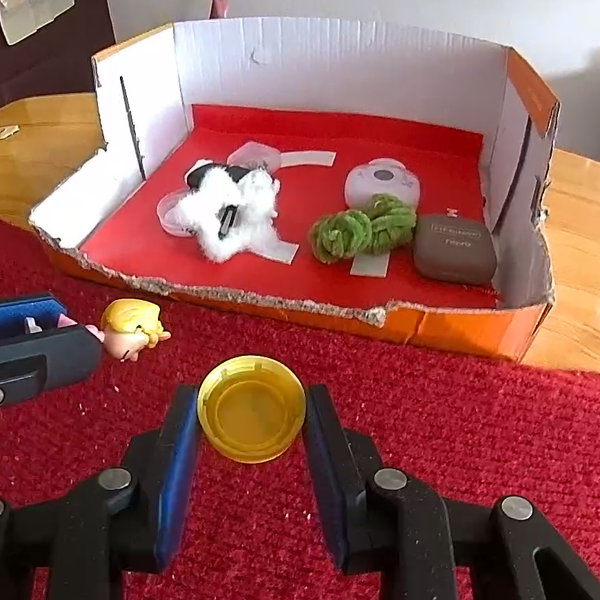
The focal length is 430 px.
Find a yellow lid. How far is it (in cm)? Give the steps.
Pixel: (250, 401)
Edges: (251, 356), (251, 463)
Size in pixels = 463 - 356 = 107 px
True size: about 3.1 cm
Depth = focal length * true size / size in pixels = 430 * 3.1 / 107 = 12.5 cm
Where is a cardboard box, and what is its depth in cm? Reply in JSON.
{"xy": [395, 71], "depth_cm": 28.2}
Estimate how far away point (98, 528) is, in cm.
6.3
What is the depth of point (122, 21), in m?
1.382
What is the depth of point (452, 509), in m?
0.070
